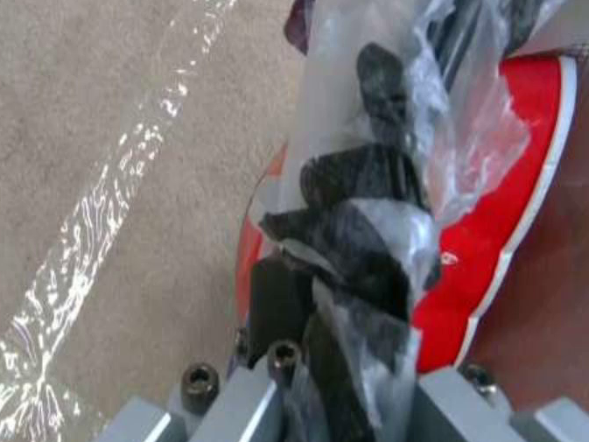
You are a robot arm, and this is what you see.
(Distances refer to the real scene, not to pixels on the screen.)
Input: how far apart the spot at pixel (x=94, y=83) and the spot at pixel (x=36, y=120)
Output: I'd say 5.6 centimetres.
Input: Depth estimate for the spot at pixel (x=28, y=167), please.
Output: Estimated at 34.9 centimetres.
Input: For this image, determine the depth of the spot at pixel (x=94, y=83).
Output: Roughly 38.0 centimetres.
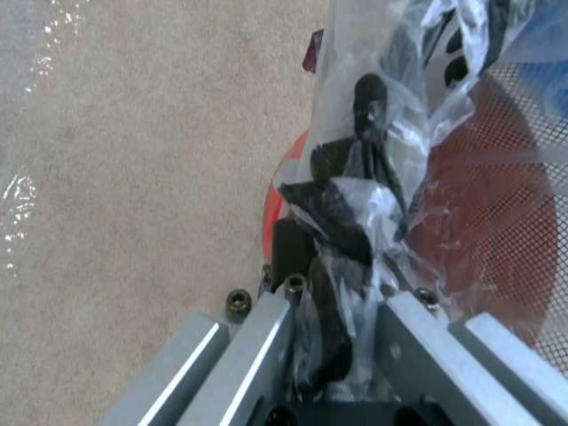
Input: how far apart the spot at pixel (x=148, y=104) and the spot at pixel (x=97, y=32)
Output: I'd say 10.3 centimetres.
Input: Depth estimate for the spot at pixel (x=195, y=222), please.
Output: Estimated at 41.9 centimetres.
Input: For this image, determine the depth of the spot at pixel (x=35, y=156).
Output: Roughly 35.2 centimetres.
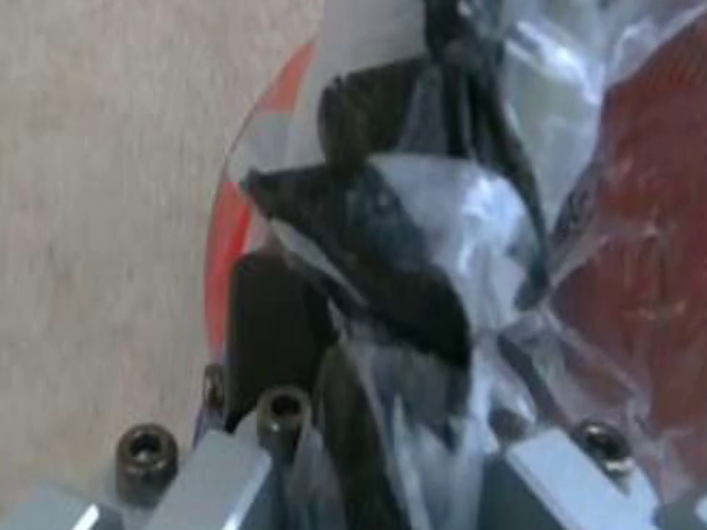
Input: how far apart the spot at pixel (x=174, y=66) and the spot at pixel (x=82, y=27)
Output: I'd say 6.6 centimetres.
Input: Depth estimate for the spot at pixel (x=13, y=275), please.
Output: Estimated at 41.2 centimetres.
Input: For this image, determine the depth of the spot at pixel (x=81, y=239).
Output: Roughly 43.5 centimetres.
